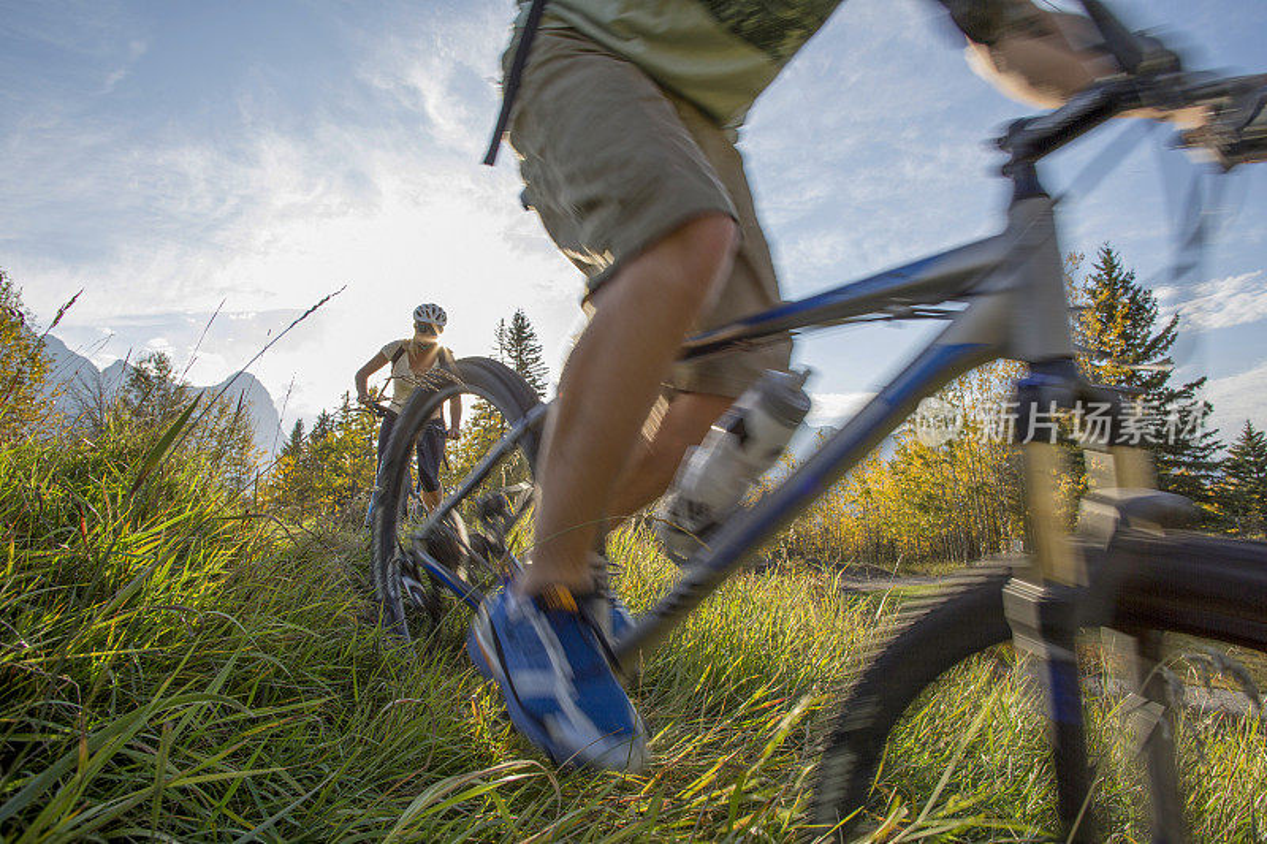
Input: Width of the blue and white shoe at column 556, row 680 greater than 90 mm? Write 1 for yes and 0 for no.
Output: 1
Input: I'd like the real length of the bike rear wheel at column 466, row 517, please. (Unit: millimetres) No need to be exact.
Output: 547 mm
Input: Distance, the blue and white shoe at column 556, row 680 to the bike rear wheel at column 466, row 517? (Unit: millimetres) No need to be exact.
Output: 596 mm
